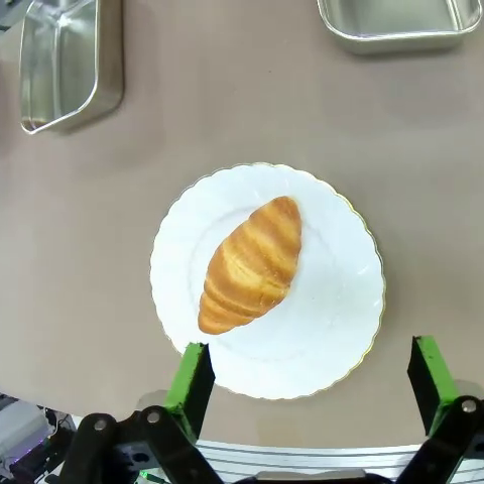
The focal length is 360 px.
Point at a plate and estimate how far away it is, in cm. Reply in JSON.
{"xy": [343, 333], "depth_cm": 31.7}
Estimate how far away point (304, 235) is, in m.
0.31
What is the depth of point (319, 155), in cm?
30.5
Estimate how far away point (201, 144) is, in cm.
32.4
